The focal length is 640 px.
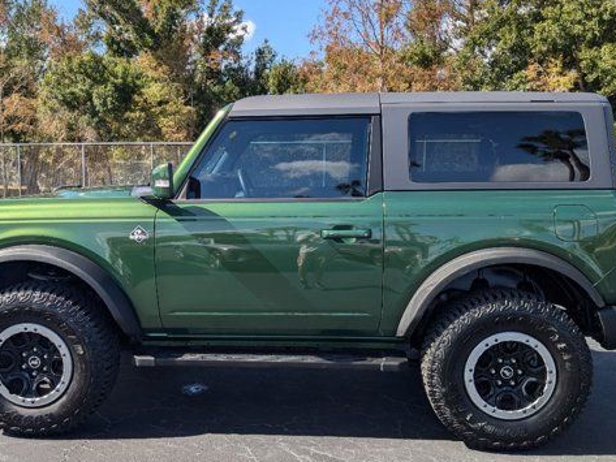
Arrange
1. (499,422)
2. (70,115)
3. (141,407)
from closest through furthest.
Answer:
(499,422), (141,407), (70,115)

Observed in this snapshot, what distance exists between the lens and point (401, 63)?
2089cm

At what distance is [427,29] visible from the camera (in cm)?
2265

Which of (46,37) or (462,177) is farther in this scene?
(46,37)

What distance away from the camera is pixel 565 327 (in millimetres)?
3633

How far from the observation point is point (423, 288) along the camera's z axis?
3.65m

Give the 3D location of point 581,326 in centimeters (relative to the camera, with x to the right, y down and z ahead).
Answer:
(173, 60, 410)

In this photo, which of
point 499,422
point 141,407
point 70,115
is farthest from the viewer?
point 70,115

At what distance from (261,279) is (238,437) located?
0.99m

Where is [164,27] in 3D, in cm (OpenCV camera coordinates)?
(-629, -891, 2796)

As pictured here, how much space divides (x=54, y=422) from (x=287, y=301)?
5.11 ft

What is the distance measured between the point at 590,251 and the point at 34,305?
320 centimetres

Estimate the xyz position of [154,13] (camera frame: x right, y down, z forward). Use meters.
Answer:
(-6.86, -9.70, 28.45)

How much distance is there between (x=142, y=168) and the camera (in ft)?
62.6

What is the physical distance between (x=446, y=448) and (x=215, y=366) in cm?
144

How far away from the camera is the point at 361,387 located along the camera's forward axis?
4809mm

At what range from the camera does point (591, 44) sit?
19.1m

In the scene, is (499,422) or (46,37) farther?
(46,37)

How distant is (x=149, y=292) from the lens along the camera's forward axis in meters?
3.77

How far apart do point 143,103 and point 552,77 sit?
51.8 ft

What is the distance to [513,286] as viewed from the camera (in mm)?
3939

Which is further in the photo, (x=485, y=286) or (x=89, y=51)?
(x=89, y=51)

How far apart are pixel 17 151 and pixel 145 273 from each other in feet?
60.1
